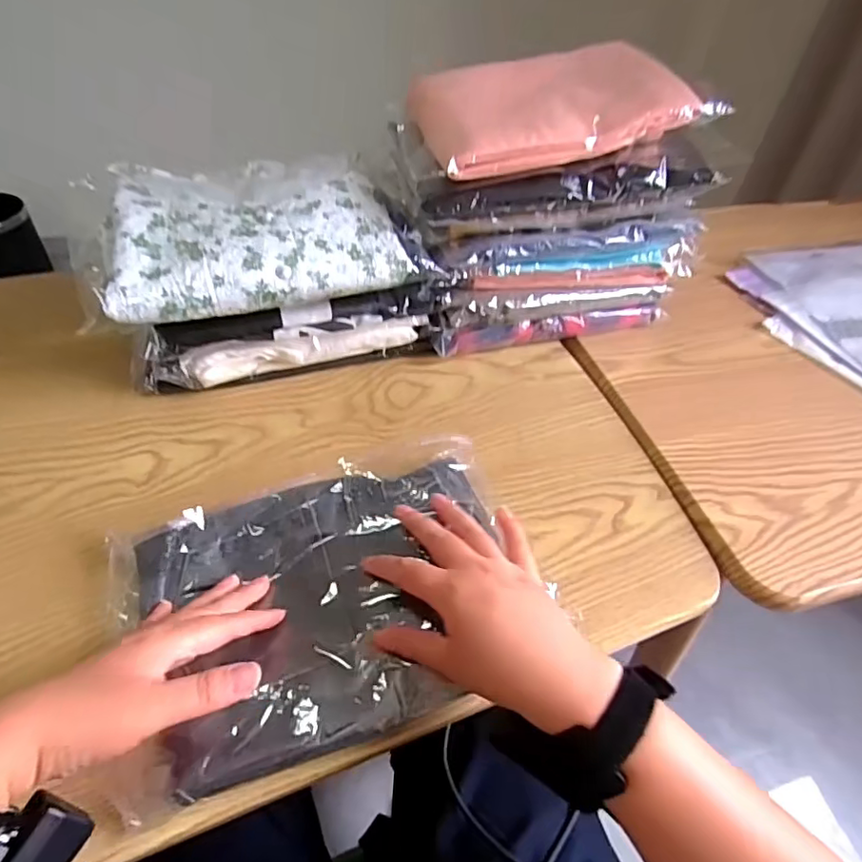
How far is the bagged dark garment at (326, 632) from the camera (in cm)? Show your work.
Opposite edges: (467, 442), (132, 826)
True span ≈ 34.8 cm
Apparent span = √((467 − 132)² + (826 − 442)²) = 510 px
Focal length ≈ 570 px
Distance = focal length × true span / apparent span = 570 × 34.8 / 510 = 38.9 cm
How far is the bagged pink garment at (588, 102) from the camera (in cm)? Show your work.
Opposite edges: (429, 151), (722, 102)
True span ≈ 27.4 cm
Apparent span = √((722 − 429)² + (151 − 102)²) = 297 px
Distance = focal length × true span / apparent span = 570 × 27.4 / 297 = 52.6 cm
